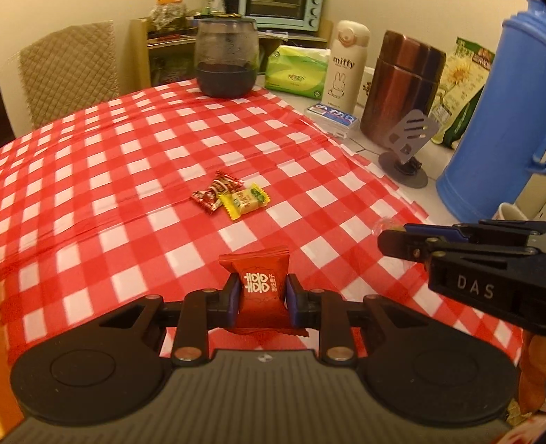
1. Say which is more distant from the camera: the point at (480, 249) or the point at (427, 131). Format: JSON
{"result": "point at (427, 131)"}
2. Say which is more distant from the camera: the point at (321, 198) or the point at (248, 94). Format: JSON
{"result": "point at (248, 94)"}
3. Say which is more distant from the camera: the point at (80, 371) or the point at (130, 166). Format: JSON
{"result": "point at (130, 166)"}
4. So is the point at (119, 134) further from the camera than 0.5 m, would you say? Format: JSON
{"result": false}
5. The point at (427, 131) to the point at (321, 198), how far, in m? Roughly is fine. Format: JSON
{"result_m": 0.19}
6. Estimate the distance that separates the point at (130, 166) and the point at (248, 94). Give it in m. Roughly is fine. Format: JSON
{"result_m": 0.30}
7. What is the Euclidean distance between the point at (80, 371) and the point at (119, 134), in m? Roughly is fine. Format: JSON
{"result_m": 0.40}
